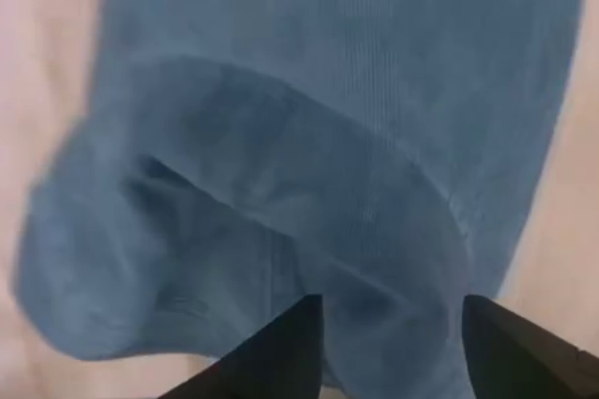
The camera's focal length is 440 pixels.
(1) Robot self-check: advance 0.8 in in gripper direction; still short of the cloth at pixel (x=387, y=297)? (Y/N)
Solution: Y
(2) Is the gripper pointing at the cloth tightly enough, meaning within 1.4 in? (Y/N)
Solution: Y
